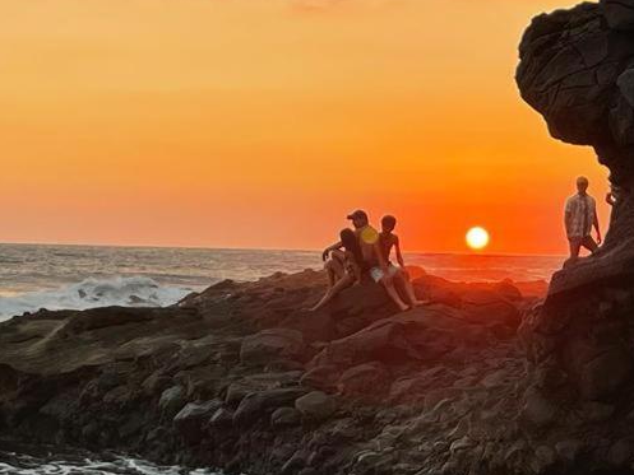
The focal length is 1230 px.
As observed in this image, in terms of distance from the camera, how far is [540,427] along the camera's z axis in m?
12.3

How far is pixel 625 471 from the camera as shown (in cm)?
1182

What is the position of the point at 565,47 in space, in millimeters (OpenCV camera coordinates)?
(2482, -1900, 12151)

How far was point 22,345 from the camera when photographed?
20.5m

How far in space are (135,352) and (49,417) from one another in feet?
5.13

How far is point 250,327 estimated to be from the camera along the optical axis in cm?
1952

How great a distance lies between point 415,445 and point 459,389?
1335 millimetres

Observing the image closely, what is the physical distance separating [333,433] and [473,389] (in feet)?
5.74

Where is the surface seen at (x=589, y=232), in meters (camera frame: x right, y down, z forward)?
(4.14, -0.08, 18.49)

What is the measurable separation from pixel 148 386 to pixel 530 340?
23.1 ft

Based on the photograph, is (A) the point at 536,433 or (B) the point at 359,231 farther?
(B) the point at 359,231

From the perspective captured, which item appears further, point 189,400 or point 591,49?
point 189,400

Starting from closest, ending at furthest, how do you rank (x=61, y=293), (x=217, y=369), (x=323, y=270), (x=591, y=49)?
(x=591, y=49) < (x=217, y=369) < (x=323, y=270) < (x=61, y=293)

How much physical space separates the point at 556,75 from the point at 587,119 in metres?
0.54

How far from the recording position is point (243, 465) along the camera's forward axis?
1558 centimetres

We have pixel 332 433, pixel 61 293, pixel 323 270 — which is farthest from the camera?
pixel 61 293

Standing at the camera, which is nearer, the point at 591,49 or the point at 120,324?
the point at 591,49

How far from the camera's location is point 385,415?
14882mm

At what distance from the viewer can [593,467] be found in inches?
467

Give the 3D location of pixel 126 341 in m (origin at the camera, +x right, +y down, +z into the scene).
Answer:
(-2.97, 1.64, 19.79)

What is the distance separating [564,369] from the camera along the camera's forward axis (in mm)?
12307

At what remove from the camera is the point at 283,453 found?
1500cm

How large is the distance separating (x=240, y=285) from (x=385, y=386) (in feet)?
24.8
